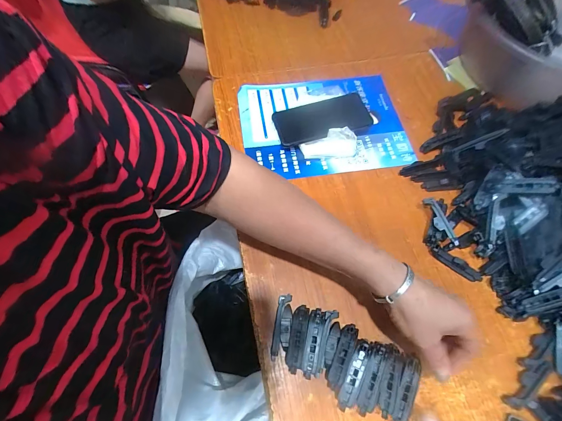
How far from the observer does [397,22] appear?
71.4 cm

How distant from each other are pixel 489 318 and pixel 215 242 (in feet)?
1.34

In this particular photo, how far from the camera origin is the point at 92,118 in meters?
0.18

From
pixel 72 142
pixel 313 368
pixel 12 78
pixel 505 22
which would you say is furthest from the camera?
pixel 505 22

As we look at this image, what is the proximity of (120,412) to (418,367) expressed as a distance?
1.005 feet

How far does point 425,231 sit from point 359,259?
187 mm

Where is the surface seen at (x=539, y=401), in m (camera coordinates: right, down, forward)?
(0.293, 0.217, 0.313)

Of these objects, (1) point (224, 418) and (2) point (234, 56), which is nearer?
(1) point (224, 418)

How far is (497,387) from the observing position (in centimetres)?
32.8

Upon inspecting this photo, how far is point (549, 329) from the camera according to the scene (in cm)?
34.7

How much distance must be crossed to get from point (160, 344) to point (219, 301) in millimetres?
152

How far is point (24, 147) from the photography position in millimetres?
154

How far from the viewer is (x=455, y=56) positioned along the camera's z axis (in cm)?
60.9

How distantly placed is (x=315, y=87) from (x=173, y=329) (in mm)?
456

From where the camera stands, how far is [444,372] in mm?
292

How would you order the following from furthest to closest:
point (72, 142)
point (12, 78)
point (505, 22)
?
point (505, 22) > point (72, 142) > point (12, 78)

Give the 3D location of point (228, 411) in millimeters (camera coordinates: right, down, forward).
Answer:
(-63, 238, 326)

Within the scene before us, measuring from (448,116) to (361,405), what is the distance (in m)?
0.49

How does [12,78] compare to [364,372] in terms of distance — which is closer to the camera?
[12,78]

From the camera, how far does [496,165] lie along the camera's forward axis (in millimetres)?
404

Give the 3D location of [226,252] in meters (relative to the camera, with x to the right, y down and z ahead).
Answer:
(-0.092, 0.070, 0.464)

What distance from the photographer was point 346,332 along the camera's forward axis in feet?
1.09
